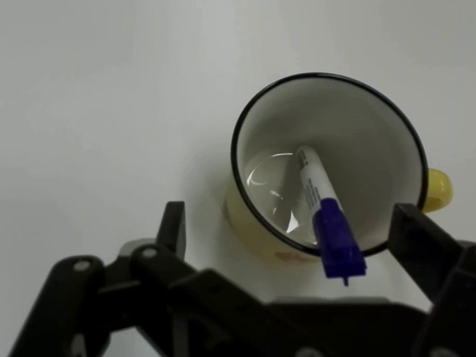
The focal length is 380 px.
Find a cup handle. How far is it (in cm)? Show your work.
Location: (438, 194)
Edge pixels: (436, 210), (442, 171)
Size in pixels = √((442 − 436)² + (210 − 171)²) = 39 px
Actual size ≈ 2.1 cm
Distance from the camera = focal length × actual size / size in pixels = 380 × 2.1 / 39 = 20.5 cm
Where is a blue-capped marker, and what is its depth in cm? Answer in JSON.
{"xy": [344, 264], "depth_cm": 14.0}
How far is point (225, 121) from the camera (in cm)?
28.3
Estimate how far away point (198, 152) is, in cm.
27.3
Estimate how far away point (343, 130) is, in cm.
22.4
